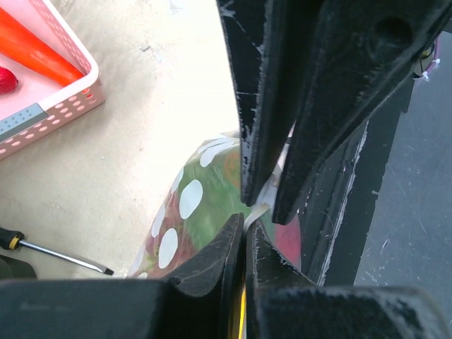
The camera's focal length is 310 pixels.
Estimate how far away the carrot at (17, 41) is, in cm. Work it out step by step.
Physical size ≈ 3.7 cm
Edges: (9, 57), (26, 28)
Apparent size = √((26 − 9)² + (57 − 28)²) = 34 px
Distance = focal length × physical size / apparent size = 310 × 3.7 / 34 = 33.7 cm
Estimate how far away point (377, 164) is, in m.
0.458
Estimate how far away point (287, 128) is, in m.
0.113
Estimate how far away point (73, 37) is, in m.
0.296
